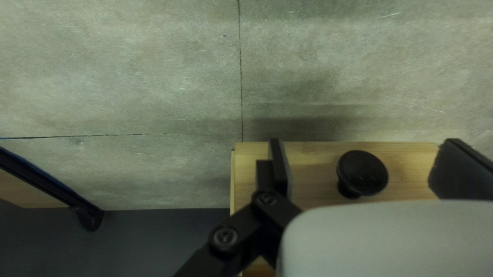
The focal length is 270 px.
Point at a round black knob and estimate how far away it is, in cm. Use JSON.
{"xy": [362, 170], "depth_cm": 16.6}
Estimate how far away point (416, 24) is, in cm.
20.9
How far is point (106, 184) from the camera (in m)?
0.467
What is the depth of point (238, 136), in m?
0.340
